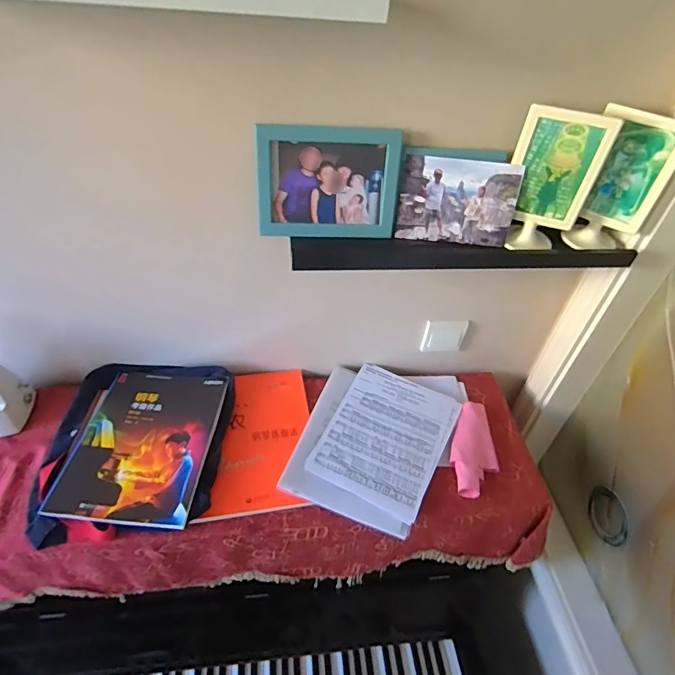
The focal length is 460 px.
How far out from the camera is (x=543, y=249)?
739 mm

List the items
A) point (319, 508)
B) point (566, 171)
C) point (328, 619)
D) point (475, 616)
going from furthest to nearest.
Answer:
point (328, 619) > point (475, 616) > point (319, 508) > point (566, 171)

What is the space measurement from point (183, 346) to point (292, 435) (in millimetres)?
319

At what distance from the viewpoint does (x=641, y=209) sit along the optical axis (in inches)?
27.47

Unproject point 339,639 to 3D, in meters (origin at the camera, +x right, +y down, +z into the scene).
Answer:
(0.006, 0.843, 1.282)

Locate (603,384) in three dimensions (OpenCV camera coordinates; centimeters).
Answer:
(54.9, 9.7, 94.7)

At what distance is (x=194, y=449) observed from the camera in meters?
0.798

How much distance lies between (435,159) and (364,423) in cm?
49.1

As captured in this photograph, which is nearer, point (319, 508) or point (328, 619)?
point (319, 508)

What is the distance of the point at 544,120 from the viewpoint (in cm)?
63.2

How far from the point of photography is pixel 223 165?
33.09 inches

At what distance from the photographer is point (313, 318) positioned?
100.4cm

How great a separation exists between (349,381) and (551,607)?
0.683 meters

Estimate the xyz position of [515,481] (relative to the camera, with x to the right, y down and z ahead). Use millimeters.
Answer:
(330, 267, 850)

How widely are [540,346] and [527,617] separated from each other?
655mm

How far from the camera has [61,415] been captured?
849 millimetres

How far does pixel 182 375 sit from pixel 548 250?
2.338 ft

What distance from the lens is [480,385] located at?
1016 mm

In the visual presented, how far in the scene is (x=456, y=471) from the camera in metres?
0.845

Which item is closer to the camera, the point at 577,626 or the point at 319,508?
the point at 319,508

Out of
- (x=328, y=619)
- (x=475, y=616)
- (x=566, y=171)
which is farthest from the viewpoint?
(x=328, y=619)

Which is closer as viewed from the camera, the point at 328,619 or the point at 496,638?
the point at 496,638

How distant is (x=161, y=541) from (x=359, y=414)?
1.340 ft
